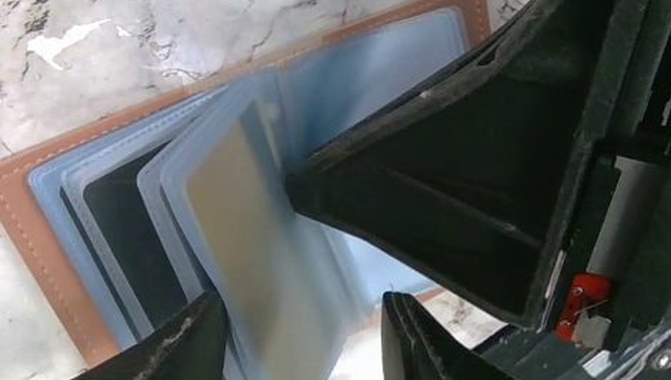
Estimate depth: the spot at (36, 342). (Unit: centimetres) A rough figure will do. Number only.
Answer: 18
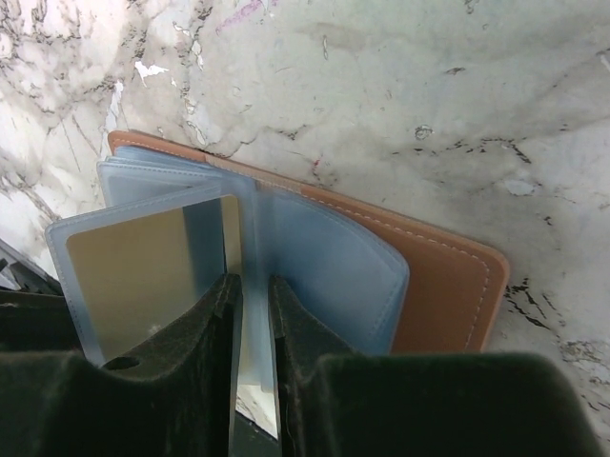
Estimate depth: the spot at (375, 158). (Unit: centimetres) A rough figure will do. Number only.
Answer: 11
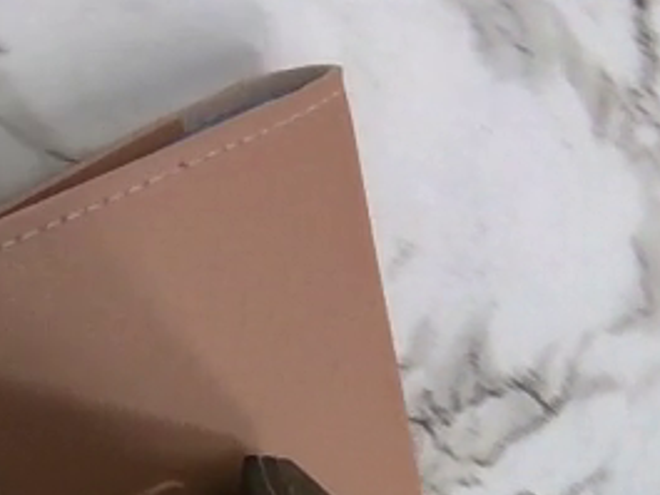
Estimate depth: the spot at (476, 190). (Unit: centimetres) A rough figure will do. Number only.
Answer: 20
